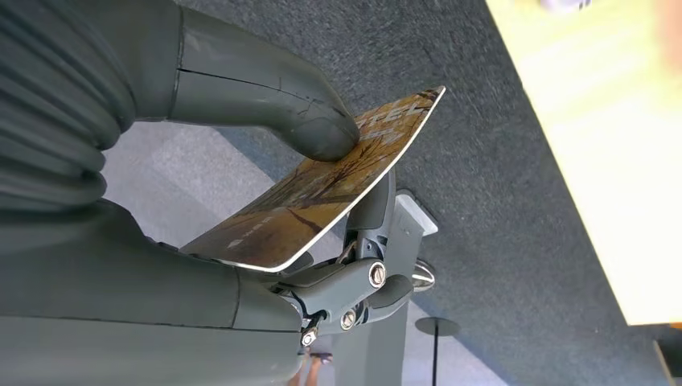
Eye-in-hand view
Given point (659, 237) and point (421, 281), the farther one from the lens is point (421, 281).
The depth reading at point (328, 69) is 113.3 cm.
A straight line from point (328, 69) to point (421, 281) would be 125.7 cm long.
